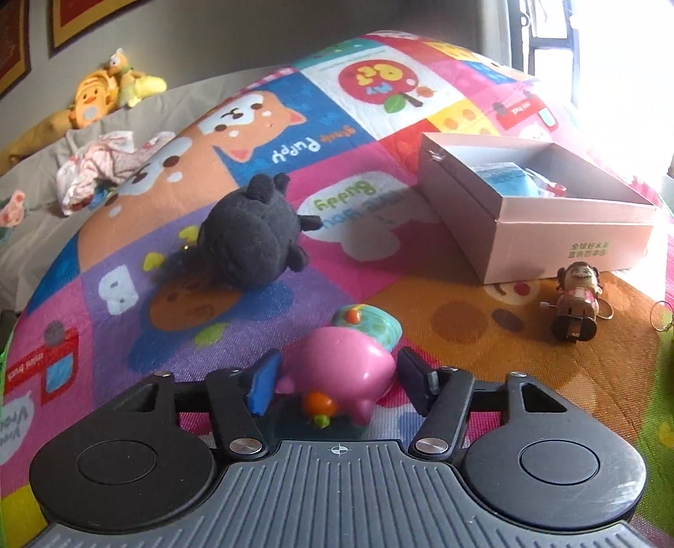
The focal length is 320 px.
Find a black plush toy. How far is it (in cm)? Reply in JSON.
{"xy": [249, 235], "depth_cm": 18.8}
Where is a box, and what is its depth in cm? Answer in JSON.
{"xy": [602, 223], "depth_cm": 17.8}
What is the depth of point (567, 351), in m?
0.15
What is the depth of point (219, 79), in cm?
90.4
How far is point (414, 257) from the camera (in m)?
0.25
